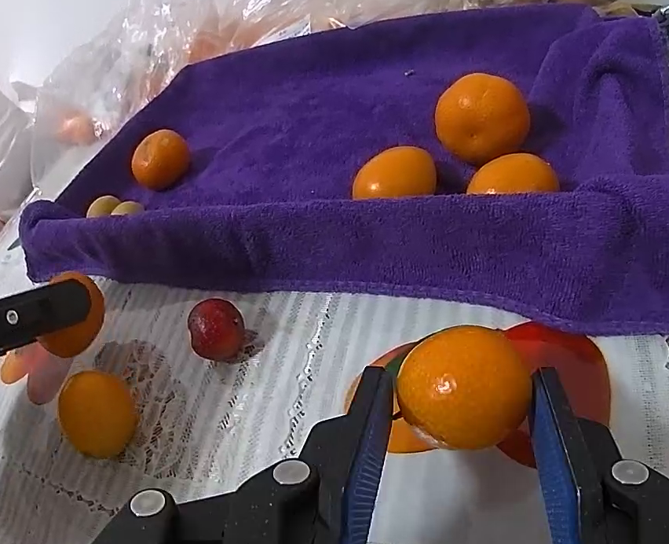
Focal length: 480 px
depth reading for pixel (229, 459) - 158 mm
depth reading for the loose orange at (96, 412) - 168 mm
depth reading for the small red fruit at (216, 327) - 180 mm
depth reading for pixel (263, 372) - 179 mm
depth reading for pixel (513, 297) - 152 mm
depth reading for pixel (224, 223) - 194 mm
